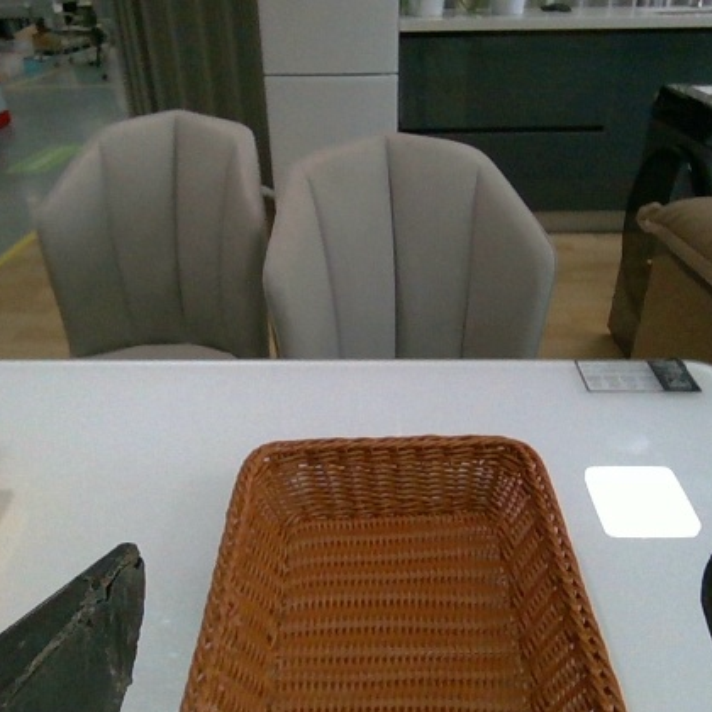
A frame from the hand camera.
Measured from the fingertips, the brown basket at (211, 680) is 33.2 cm away.
